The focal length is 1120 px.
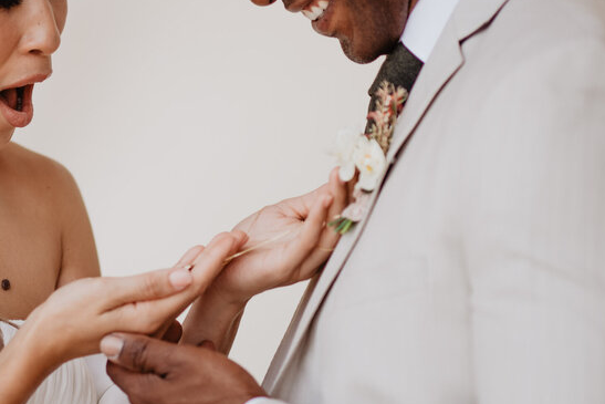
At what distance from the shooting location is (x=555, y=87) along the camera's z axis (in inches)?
54.5

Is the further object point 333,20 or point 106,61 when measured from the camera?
point 106,61

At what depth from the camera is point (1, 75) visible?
2013mm

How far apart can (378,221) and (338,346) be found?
19 cm

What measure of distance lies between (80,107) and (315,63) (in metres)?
1.20

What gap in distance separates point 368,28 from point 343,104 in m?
1.50

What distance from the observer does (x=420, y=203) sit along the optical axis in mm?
1556

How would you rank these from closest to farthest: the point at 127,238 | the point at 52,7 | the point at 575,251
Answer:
the point at 575,251, the point at 52,7, the point at 127,238

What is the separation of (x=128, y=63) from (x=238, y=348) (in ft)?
3.81

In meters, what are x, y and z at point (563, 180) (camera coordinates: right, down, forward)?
(0.30, -0.03, 1.33)

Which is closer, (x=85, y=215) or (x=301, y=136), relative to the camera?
(x=85, y=215)

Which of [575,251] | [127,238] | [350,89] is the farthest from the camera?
[127,238]

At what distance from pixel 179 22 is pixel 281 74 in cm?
55

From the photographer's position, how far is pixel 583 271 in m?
1.31

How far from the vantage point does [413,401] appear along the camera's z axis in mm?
1550

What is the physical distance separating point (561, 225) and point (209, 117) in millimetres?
2473

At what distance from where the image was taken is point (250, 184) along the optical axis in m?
3.55

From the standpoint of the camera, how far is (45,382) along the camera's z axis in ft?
6.95

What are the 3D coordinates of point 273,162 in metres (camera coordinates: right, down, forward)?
(-0.09, -0.12, 3.49)

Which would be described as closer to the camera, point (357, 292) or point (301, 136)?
point (357, 292)

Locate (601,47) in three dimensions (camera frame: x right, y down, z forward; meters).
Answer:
(0.36, -0.19, 1.41)

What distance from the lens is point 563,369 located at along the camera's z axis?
4.24ft

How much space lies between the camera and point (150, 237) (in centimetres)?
386
